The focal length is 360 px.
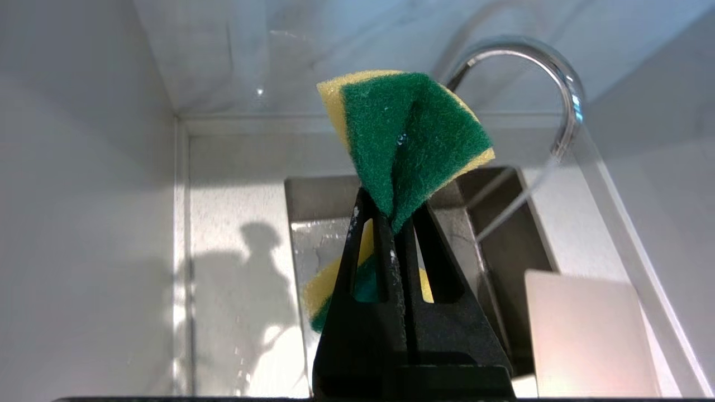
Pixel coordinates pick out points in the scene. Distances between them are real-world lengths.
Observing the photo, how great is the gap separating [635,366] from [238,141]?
2.712 ft

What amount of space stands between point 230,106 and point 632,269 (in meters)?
0.843

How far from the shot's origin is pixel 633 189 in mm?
754

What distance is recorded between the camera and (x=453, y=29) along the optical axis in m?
0.546

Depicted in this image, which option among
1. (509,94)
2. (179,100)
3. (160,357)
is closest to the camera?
(160,357)

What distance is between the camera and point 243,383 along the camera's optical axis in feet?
1.566

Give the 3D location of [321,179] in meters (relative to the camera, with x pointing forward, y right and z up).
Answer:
(0.643, -0.065, 0.047)

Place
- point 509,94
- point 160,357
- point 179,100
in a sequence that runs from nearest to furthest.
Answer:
point 160,357 < point 179,100 < point 509,94

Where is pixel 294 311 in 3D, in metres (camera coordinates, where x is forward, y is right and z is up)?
(0.541, -0.095, -0.157)

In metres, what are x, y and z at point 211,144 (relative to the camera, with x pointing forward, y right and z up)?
(0.593, -0.240, 0.100)

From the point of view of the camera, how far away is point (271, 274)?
0.553m

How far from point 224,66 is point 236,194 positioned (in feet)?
0.624

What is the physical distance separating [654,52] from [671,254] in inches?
15.52

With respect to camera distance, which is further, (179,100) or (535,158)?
(535,158)

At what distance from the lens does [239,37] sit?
0.485 metres

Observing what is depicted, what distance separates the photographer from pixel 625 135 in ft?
2.514

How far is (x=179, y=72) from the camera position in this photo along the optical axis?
51.7 centimetres

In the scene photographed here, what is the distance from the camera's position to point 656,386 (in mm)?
665

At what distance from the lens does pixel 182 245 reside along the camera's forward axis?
495 mm

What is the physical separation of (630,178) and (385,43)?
60.3 cm

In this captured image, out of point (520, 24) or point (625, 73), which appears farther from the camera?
point (625, 73)

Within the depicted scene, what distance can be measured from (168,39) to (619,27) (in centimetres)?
72.3
